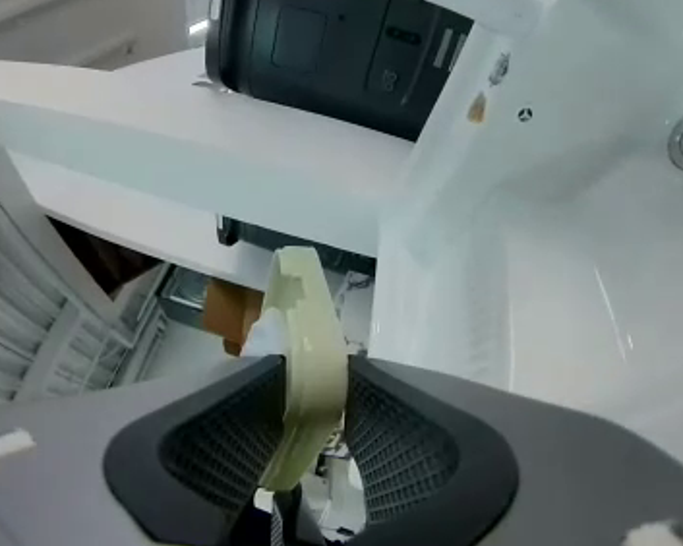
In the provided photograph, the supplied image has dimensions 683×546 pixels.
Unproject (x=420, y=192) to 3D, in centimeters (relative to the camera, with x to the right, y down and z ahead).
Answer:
(11.7, -11.4, 41.1)

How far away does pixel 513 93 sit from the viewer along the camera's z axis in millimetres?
247

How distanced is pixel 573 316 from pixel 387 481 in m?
0.262

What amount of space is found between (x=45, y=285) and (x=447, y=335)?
9.586 ft

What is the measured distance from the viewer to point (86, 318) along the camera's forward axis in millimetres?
2358

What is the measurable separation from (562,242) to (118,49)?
6.690 meters

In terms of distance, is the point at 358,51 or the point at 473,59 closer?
the point at 473,59

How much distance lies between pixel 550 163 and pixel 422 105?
46.4cm

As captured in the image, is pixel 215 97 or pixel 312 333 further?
pixel 215 97

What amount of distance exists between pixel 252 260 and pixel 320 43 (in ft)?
3.577

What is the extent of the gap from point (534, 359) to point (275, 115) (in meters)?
0.666

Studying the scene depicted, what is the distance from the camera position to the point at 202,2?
11.913 feet

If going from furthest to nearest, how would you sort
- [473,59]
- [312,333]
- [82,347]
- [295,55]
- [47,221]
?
[82,347], [47,221], [295,55], [473,59], [312,333]

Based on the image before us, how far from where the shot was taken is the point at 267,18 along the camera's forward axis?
517 mm

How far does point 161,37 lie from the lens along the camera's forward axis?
399.3cm

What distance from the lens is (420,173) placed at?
0.421 m

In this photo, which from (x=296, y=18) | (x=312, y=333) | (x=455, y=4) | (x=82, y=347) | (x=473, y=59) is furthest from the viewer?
(x=82, y=347)

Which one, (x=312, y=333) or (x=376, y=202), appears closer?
(x=312, y=333)

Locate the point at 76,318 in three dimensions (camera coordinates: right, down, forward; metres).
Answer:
(-2.460, 0.535, 2.185)

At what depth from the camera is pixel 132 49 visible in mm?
3810

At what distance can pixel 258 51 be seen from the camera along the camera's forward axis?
0.577m

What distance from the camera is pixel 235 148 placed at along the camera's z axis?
520mm

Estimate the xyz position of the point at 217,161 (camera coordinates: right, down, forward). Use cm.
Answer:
(-25.0, -22.0, 53.1)
